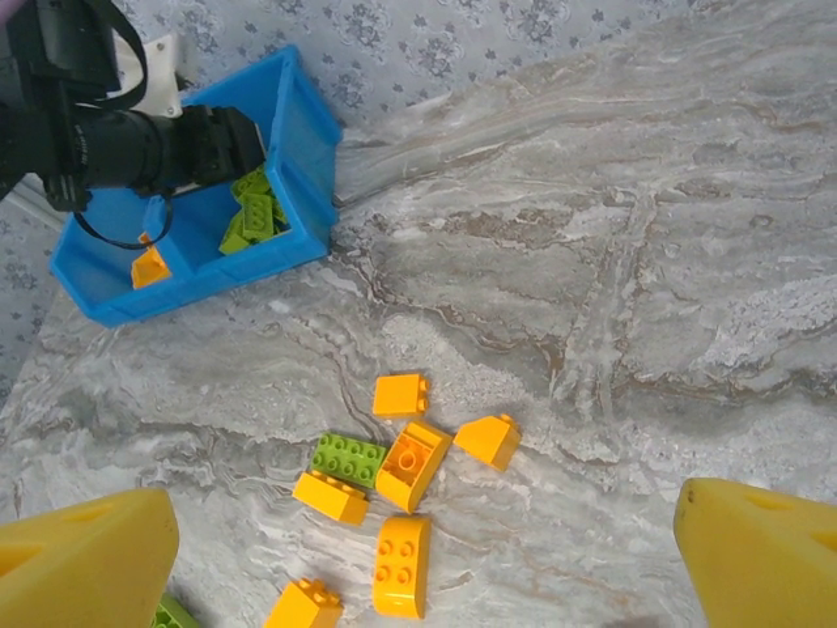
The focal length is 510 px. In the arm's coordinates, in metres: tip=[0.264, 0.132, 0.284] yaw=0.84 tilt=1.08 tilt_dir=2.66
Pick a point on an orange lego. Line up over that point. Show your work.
Orange lego: at (399, 585)
Where the gripper would land: (619, 601)
Error right in the picture ≈ -0.132 m
Error up in the picture ≈ 0.014 m
Picture right, in the arm's axes = (cos(yaw), sin(yaw)) = (cos(0.84), sin(0.84)) = (0.667, 0.745)
Picture up, in the arm's axes = (-sin(yaw), cos(yaw)) = (-0.745, 0.667)
Move = error right × picture right + error up × picture up = -0.132 × (0.667, 0.745) + 0.014 × (-0.745, 0.667) = (-0.098, -0.089) m
Goal = tip + move = (0.264, 0.132) + (-0.098, -0.089) = (0.166, 0.043) m
Distance to move = √((-0.098)² + (-0.089)²) = 0.132 m
Lined up already (within 0.02 m)? 0.132 ≥ 0.02, so no
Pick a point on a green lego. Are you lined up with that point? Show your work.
Green lego: at (347, 458)
Where the gripper would land: (619, 601)
Error right in the picture ≈ -0.183 m
Error up in the picture ≈ 0.106 m
Picture right, in the arm's axes = (cos(yaw), sin(yaw)) = (cos(0.84), sin(0.84)) = (0.667, 0.745)
Picture up, in the arm's axes = (-sin(yaw), cos(yaw)) = (-0.745, 0.667)
Move = error right × picture right + error up × picture up = -0.183 × (0.667, 0.745) + 0.106 × (-0.745, 0.667) = (-0.201, -0.066) m
Goal = tip + move = (0.264, 0.132) + (-0.201, -0.066) = (0.063, 0.066) m
Distance to move = √((-0.201)² + (-0.066)²) = 0.212 m
Lined up (within 0.02 m)? 0.212 ≥ 0.02, so no
